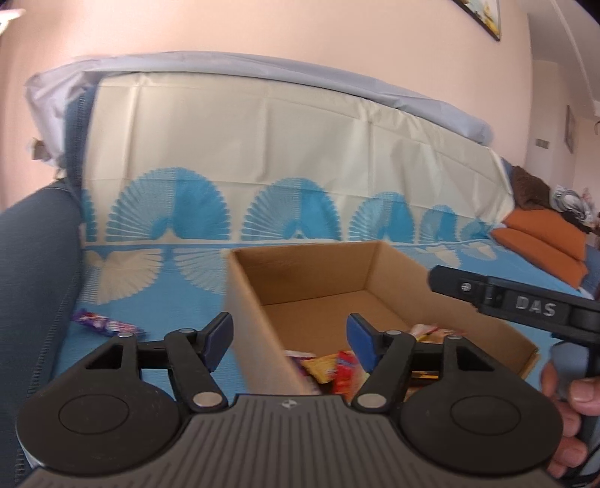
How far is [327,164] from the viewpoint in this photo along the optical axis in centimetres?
70.1

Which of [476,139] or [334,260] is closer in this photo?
[334,260]

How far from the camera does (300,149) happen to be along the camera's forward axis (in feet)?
2.16

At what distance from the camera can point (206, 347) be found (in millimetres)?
96

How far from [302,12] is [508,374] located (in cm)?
99.0

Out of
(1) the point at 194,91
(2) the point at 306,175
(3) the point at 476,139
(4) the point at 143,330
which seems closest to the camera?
(4) the point at 143,330

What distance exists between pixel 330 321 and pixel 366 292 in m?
0.13

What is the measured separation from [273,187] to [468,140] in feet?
3.04

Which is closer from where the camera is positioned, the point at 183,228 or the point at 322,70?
the point at 183,228

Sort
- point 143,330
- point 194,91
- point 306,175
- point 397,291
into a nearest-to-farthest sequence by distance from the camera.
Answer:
point 143,330
point 397,291
point 194,91
point 306,175

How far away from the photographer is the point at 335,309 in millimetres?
454

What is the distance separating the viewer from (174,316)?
415 millimetres

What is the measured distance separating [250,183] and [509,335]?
576mm

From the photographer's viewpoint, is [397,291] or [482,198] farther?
[482,198]

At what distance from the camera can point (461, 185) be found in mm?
949

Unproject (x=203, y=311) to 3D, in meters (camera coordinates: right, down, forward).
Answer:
(-0.147, 0.100, 0.443)

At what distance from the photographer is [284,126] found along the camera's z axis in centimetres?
63.0

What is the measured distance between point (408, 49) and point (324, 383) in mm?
1166

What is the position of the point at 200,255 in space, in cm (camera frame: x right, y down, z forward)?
(-19.3, 0.9, 56.8)

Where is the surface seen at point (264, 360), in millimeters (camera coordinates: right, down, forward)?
(-25, 102, 245)

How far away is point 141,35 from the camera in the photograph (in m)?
0.52

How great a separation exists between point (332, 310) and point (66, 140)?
0.64m

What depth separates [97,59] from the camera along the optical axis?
439 mm
